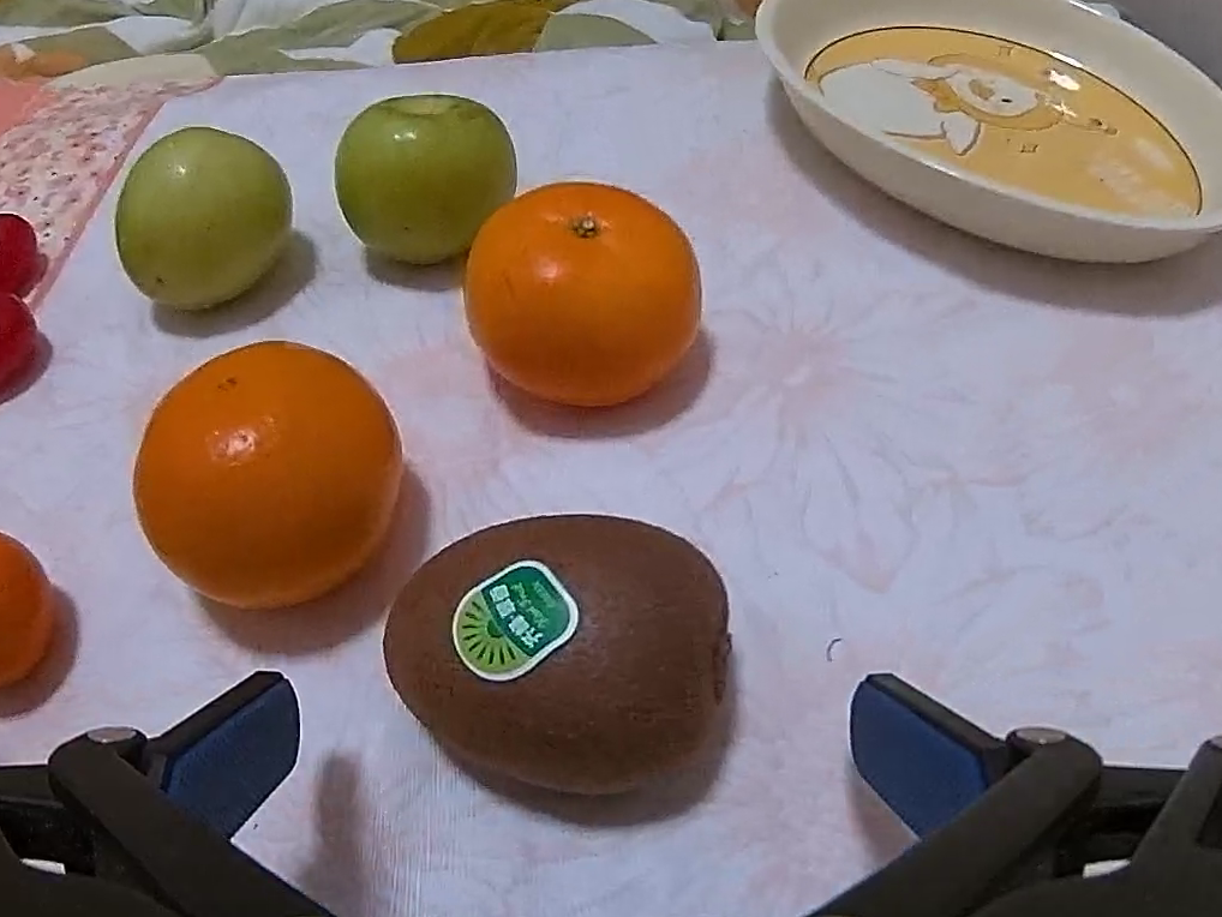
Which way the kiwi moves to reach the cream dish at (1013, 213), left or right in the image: right.
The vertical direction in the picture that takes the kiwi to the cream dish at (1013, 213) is up.
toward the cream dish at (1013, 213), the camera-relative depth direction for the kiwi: farther
